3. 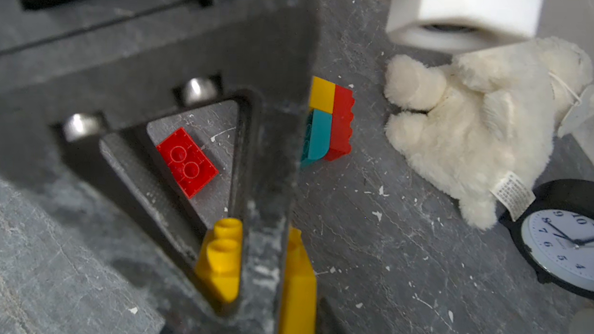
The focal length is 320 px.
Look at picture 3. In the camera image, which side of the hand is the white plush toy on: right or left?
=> right
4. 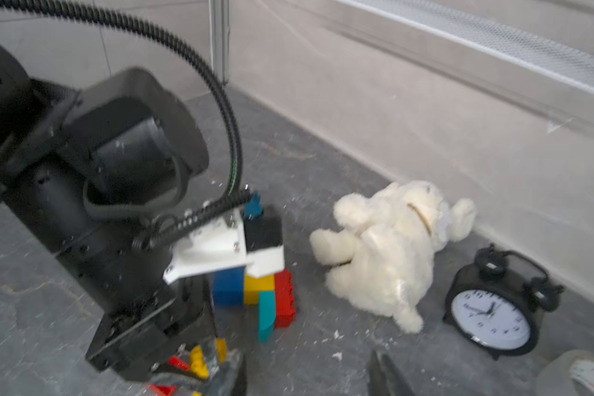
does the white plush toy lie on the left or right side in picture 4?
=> right
